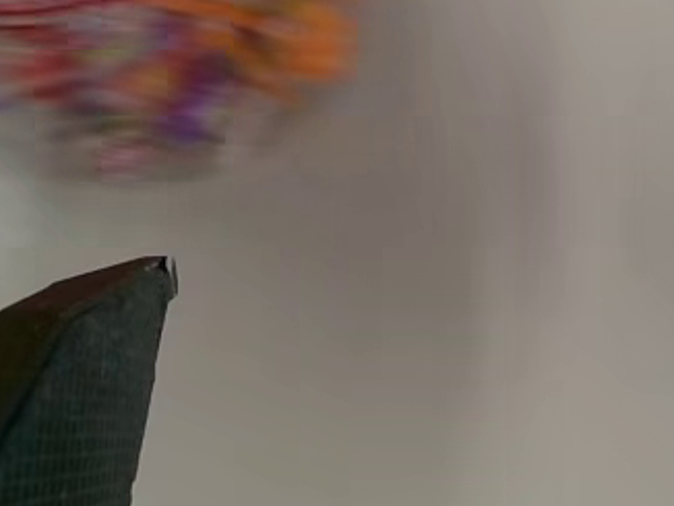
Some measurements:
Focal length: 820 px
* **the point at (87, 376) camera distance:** 0.079 metres
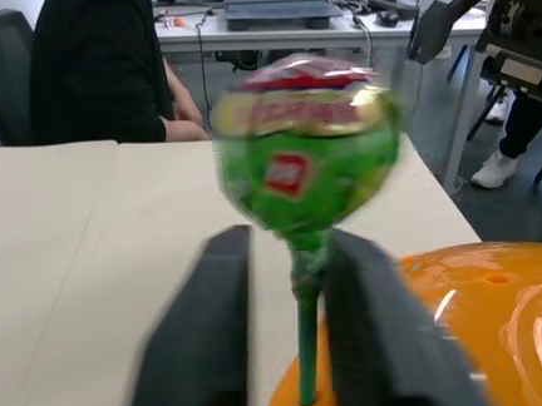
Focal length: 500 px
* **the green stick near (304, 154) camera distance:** 0.087 metres
